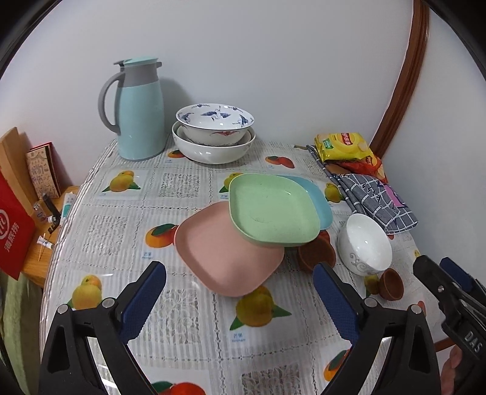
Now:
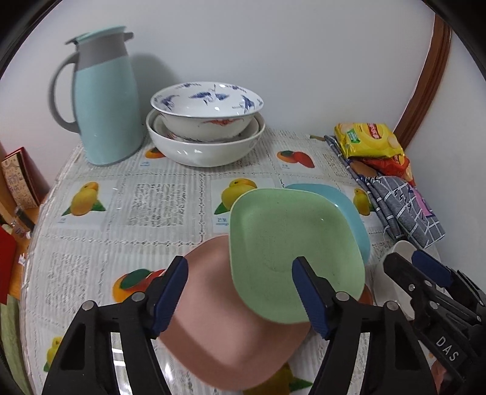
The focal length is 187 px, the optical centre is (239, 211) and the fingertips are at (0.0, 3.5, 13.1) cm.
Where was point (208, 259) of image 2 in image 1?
[214, 214]
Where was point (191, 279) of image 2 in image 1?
[203, 225]
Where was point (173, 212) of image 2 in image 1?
[191, 190]
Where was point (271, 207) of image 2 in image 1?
[256, 186]
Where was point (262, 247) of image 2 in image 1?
[250, 207]
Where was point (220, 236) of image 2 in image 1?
[223, 201]
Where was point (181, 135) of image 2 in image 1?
[196, 141]
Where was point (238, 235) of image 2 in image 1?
[235, 198]
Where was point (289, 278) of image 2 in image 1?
[267, 226]
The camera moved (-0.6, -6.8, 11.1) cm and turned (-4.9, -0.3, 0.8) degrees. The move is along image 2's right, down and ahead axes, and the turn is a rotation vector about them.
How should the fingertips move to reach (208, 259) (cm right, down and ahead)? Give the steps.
Match in image 1: (214, 214)
Lens distortion: small
Corrected for the turn = (214, 214) rotated by (4.9, 0.3, -0.8) degrees = (215, 198)
Shift in y = 198 - 259 = -61 px
Pixels from centre = 198 - 211 = -13 px
Depth = (focal length × move down - pixels from centre × move ahead) / shift = (187 × (-6.8) - (-13) × 11.1) / (-61) = (-1271.6 - (-144.3)) / (-61) = -1127.3 / (-61) = 18.5 cm
Right of the camera ≈ -3.2 cm
Down from the camera ≈ 4.9 cm
From the fingertips = (right, down, depth) - fingertips = (-3.2, 4.9, 18.5) - (0.0, 3.5, 13.1) = (-3.2, 1.4, 5.4) cm
If I closed now, would that point be between the fingertips? no
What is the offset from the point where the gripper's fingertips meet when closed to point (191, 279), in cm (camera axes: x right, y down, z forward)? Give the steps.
Match in image 1: (203, 225)
Lens distortion: small
Corrected for the turn = (203, 225) rotated by (4.9, 0.3, -0.8) degrees = (204, 209)
Shift in y = 209 - 279 = -70 px
Pixels from centre = 209 - 211 = -2 px
Depth = (focal length × move down - pixels from centre × move ahead) / shift = (187 × (-6.8) - (-2) × 11.1) / (-70) = (-1271.6 - (-22.2)) / (-70) = -1249.4 / (-70) = 17.8 cm
Right of the camera ≈ -4.9 cm
Down from the camera ≈ 6.9 cm
From the fingertips = (right, down, depth) - fingertips = (-4.9, 6.9, 17.8) - (0.0, 3.5, 13.1) = (-4.9, 3.4, 4.7) cm
If I closed now, would that point be between the fingertips? no
